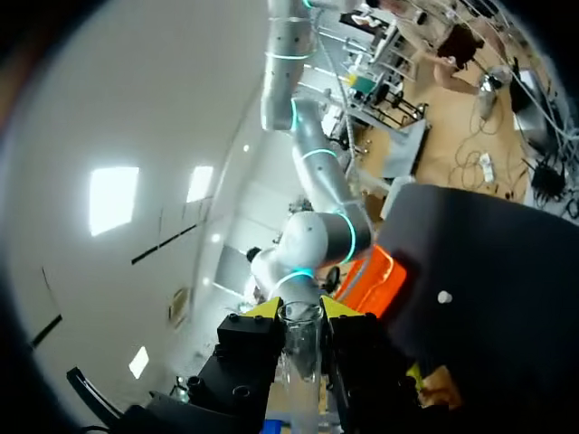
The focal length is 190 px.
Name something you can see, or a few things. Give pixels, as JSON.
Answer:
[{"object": "clear glass test tube", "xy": [300, 342]}]

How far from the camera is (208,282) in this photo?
520.5 centimetres

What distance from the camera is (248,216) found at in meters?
5.33

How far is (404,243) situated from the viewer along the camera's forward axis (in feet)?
1.60

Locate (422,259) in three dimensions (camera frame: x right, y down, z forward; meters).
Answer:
(0.298, 0.082, 0.394)

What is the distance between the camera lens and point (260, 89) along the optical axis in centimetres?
307.2

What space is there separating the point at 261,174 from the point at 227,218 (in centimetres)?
151.5

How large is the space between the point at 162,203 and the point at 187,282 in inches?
94.76

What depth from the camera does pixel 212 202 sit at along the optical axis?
3.64m

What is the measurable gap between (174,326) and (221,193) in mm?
3341

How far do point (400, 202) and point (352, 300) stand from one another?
362 millimetres

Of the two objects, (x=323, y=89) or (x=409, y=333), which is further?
(x=323, y=89)

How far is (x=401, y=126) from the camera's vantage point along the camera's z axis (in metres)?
2.32

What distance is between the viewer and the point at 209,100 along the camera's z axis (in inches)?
78.41

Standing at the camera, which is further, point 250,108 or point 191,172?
point 250,108

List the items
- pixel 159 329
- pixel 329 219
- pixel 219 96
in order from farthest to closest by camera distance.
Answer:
pixel 159 329
pixel 219 96
pixel 329 219

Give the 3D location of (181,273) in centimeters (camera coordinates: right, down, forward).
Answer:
(-236.5, 94.9, 326.2)

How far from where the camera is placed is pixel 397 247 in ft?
1.70
